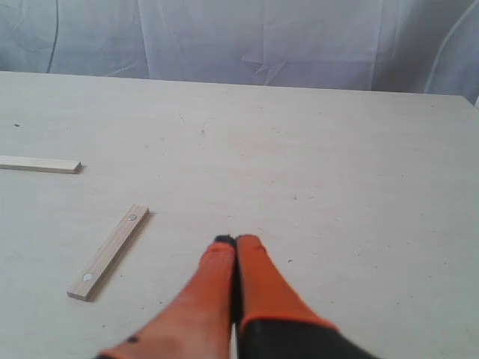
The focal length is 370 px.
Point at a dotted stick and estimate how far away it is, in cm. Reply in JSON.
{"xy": [109, 252], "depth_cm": 34.2}
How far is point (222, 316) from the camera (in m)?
0.073
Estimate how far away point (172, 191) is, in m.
0.422
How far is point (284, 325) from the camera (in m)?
0.069
